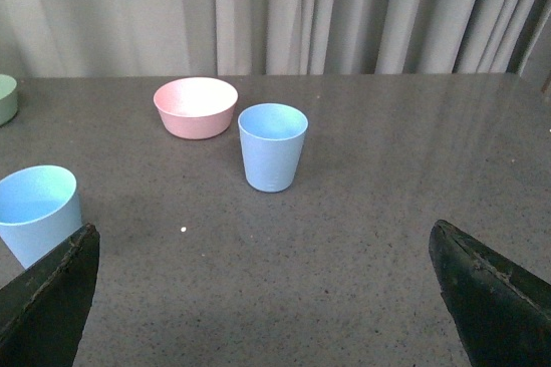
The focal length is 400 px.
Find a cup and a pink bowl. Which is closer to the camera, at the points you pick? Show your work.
Cup: pixel (273, 128), depth ≈ 48.4 cm
Pink bowl: pixel (195, 105), depth ≈ 63.1 cm
Comparison: 48.4 < 63.1
Closer to the camera: cup
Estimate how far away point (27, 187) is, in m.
0.383
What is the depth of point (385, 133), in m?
0.574
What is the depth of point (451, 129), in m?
0.583
